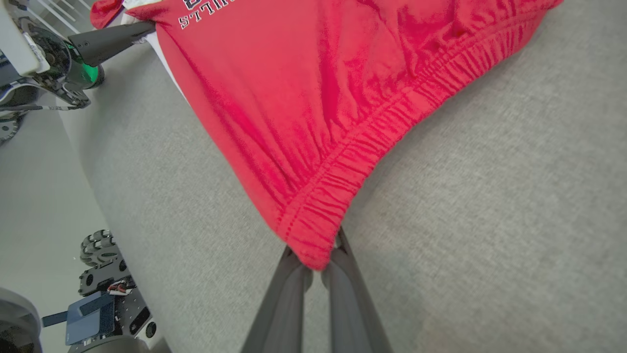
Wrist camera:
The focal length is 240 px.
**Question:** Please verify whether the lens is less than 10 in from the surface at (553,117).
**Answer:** yes

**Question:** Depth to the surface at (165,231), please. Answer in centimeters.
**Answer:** about 17.8 cm

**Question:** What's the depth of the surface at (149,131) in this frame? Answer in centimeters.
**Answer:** about 22.6 cm

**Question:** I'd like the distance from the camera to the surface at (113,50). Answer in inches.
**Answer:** about 10.1 in

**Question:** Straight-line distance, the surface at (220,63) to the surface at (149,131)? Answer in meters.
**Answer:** about 0.097 m

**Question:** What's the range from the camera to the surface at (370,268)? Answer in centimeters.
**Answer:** about 12.8 cm

